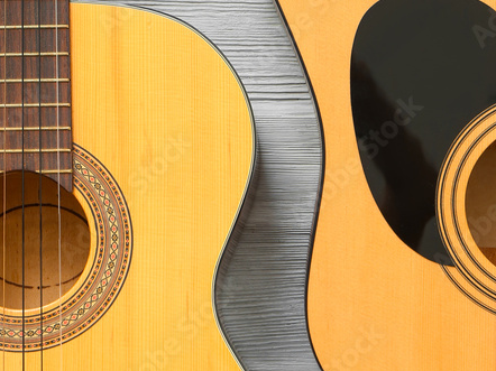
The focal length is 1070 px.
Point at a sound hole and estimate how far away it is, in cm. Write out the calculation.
Location: (21, 241)
Endpoints: (14, 309), (28, 172)
Size in pixels = sqrt((28 - 14)^2 + (309 - 172)^2) = 138 px
Real size ≈ 8.9 cm
Distance = focal length * real size / size in pixels = 1070 * 8.9 / 138 = 69.0 cm
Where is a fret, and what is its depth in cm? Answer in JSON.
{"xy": [19, 149], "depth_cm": 64.6}
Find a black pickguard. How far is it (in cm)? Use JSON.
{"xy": [423, 98], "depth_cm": 65.2}
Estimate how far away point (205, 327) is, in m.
0.640
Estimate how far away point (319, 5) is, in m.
0.654
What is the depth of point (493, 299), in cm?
65.3
